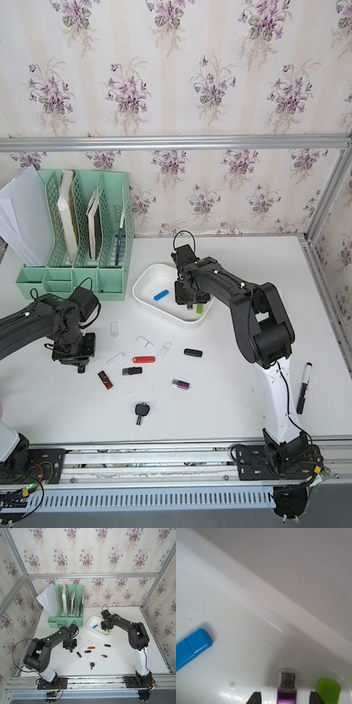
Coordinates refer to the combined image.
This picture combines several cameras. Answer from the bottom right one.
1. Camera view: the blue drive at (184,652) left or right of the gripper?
left
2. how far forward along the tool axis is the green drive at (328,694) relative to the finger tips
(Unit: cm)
~0.5cm
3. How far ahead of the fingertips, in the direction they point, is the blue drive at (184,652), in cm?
~2.1cm
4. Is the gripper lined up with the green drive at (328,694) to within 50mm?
yes
